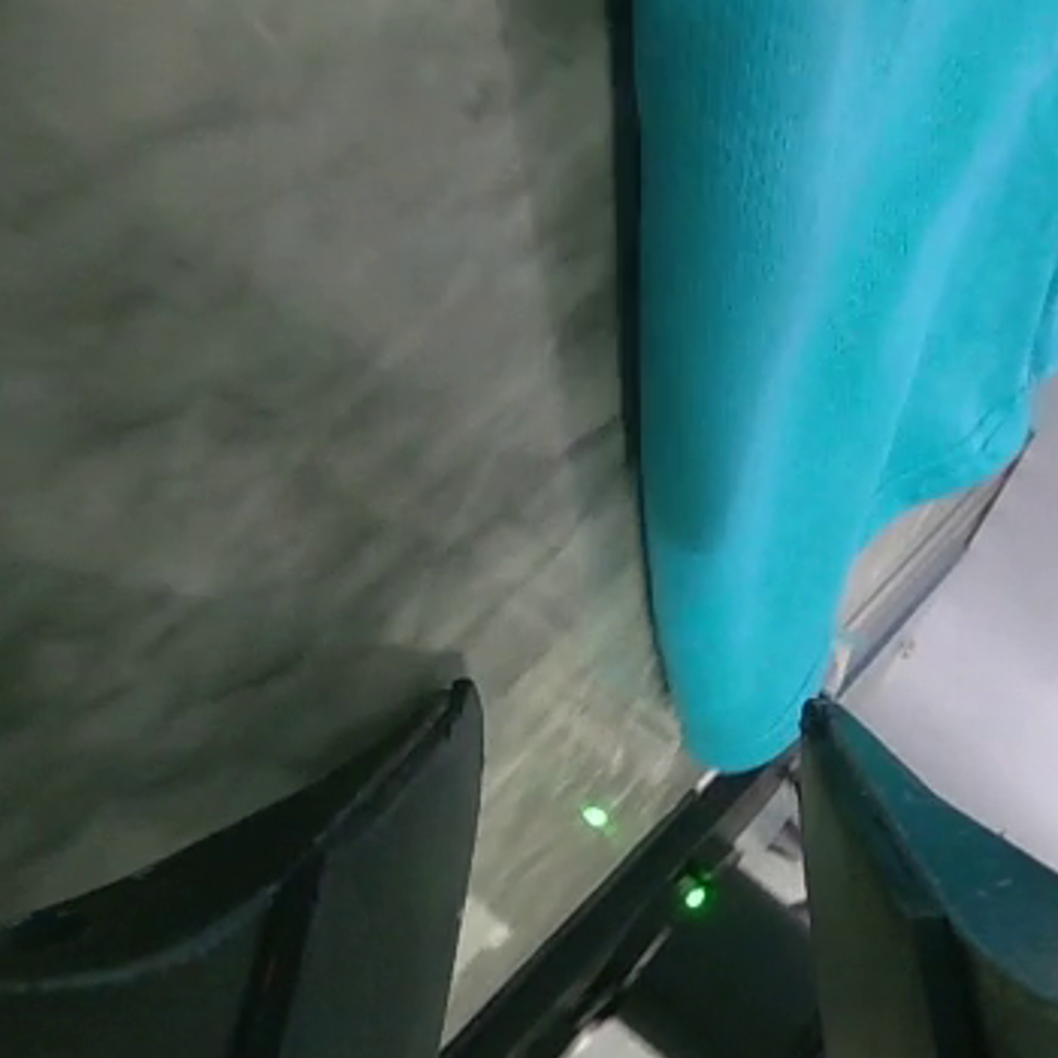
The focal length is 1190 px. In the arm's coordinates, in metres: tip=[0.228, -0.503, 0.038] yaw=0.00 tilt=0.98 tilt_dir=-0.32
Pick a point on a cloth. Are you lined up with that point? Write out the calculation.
Cloth: at (941, 74)
Going straight down, the gripper lands at: (510, 629)
Error right in the image ≈ 0.075 m
Error up in the image ≈ 0.040 m
Image right, in the arm's axes = (cos(yaw), sin(yaw)) = (cos(0.00), sin(0.00)) = (1.000, 0.000)
Image up, in the arm's axes = (-sin(yaw), cos(yaw)) = (0.000, 1.000)
Move = error right · image right + error up · image up = 0.075 · (1.000, 0.000) + 0.040 · (0.000, 1.000) = (0.075, 0.040) m
Goal = tip + move = (0.228, -0.503) + (0.075, 0.040) = (0.303, -0.463) m
Length of the move = √(0.075² + 0.040²) = 0.085 m
Lined up (within 0.02 m)? 0.085 ≥ 0.02, so no
